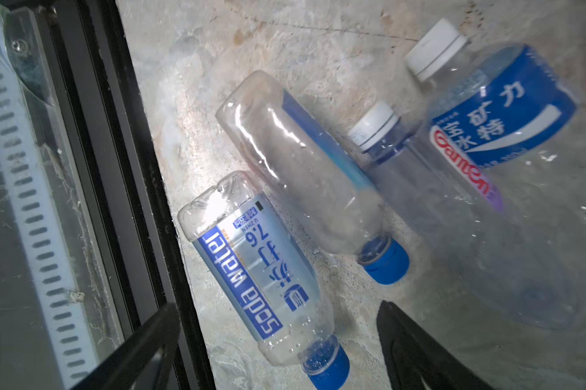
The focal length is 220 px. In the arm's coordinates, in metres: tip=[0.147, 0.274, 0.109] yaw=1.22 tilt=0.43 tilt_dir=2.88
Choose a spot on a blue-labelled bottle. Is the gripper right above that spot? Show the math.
Blue-labelled bottle: pixel (500, 106)
Spot straight below the gripper: (276, 270)
Error right in the image ≈ 0.128 m
Error up in the image ≈ 0.093 m
Image right, in the arm's axes = (cos(yaw), sin(yaw)) = (cos(1.22), sin(1.22)) = (0.344, 0.939)
Image up, in the arm's axes = (-sin(yaw), cos(yaw)) = (-0.939, 0.344)
Move = error right * image right + error up * image up = 0.128 * (0.344, 0.939) + 0.093 * (-0.939, 0.344) = (-0.043, 0.152) m
New position = tip + move = (0.147, 0.274) + (-0.043, 0.152) = (0.104, 0.426) m
Length of the move = sqrt((-0.043)^2 + 0.152^2) = 0.158 m
Lined up (within 0.02 m)? 0.158 >= 0.02, so no
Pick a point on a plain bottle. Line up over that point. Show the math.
Plain bottle: pixel (301, 171)
Spot straight below the gripper: (276, 270)
Error right in the image ≈ 0.016 m
Error up in the image ≈ 0.058 m
Image right, in the arm's axes = (cos(yaw), sin(yaw)) = (cos(1.22), sin(1.22)) = (0.344, 0.939)
Image up, in the arm's axes = (-sin(yaw), cos(yaw)) = (-0.939, 0.344)
Move = error right * image right + error up * image up = 0.016 * (0.344, 0.939) + 0.058 * (-0.939, 0.344) = (-0.049, 0.035) m
New position = tip + move = (0.147, 0.274) + (-0.049, 0.035) = (0.098, 0.309) m
Length of the move = sqrt((-0.049)^2 + 0.035^2) = 0.060 m
Lined up to begin with (within 0.02 m)? 0.060 >= 0.02, so no
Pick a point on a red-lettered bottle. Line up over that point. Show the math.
Red-lettered bottle: pixel (432, 185)
Spot straight below the gripper: (276, 270)
Error right in the image ≈ 0.100 m
Error up in the image ≈ 0.049 m
Image right, in the arm's axes = (cos(yaw), sin(yaw)) = (cos(1.22), sin(1.22)) = (0.344, 0.939)
Image up, in the arm's axes = (-sin(yaw), cos(yaw)) = (-0.939, 0.344)
Move = error right * image right + error up * image up = 0.100 * (0.344, 0.939) + 0.049 * (-0.939, 0.344) = (-0.012, 0.111) m
New position = tip + move = (0.147, 0.274) + (-0.012, 0.111) = (0.135, 0.385) m
Length of the move = sqrt((-0.012)^2 + 0.111^2) = 0.112 m
Lined up to begin with (within 0.02 m)? 0.112 >= 0.02, so no
